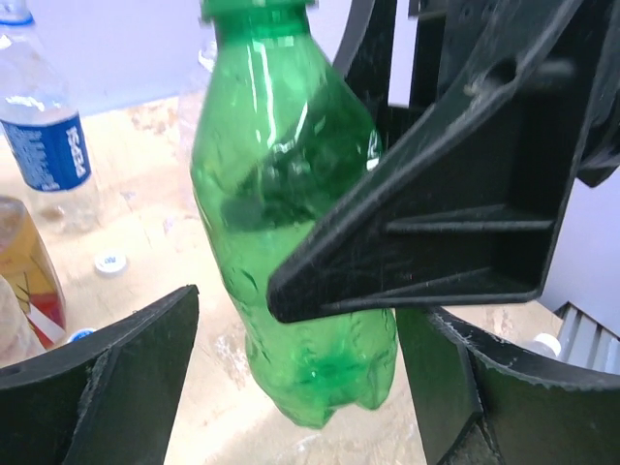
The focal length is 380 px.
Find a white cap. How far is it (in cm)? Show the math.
Pixel: (110, 262)
Endpoints: (98, 269), (125, 256)
Span in pixels = sqrt((125 - 98)^2 + (269 - 256)^2) = 30 px
Real span ≈ 3.0 cm
Depth = focal length * real span / span in pixels = 380 * 3.0 / 30 = 38.0 cm
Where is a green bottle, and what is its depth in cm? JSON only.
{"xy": [287, 139], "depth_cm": 10.1}
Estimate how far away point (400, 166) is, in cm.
9.5
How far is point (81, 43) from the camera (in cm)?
53.2
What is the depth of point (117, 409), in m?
0.088
